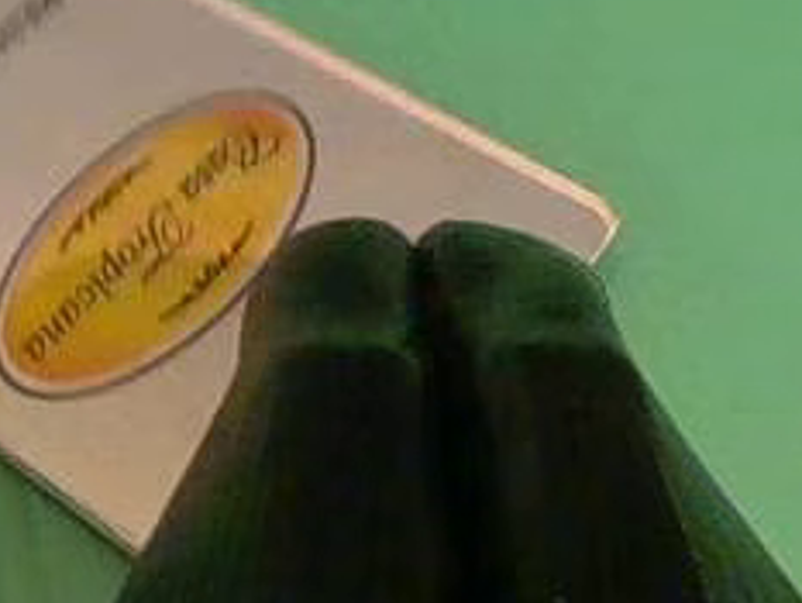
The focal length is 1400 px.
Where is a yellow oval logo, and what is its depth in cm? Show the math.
Pixel: (98, 236)
Opposite edges: (12, 384), (287, 108)
Span in pixels = √((287 − 12)² + (384 − 108)²) = 390 px
Physical span ≈ 3.7 cm
Distance = focal length × physical span ÷ span in pixels = 1400 × 3.7 ÷ 390 = 13.3 cm
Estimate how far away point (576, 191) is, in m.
0.132
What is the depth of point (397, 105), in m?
0.138
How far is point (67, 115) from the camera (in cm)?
13.8
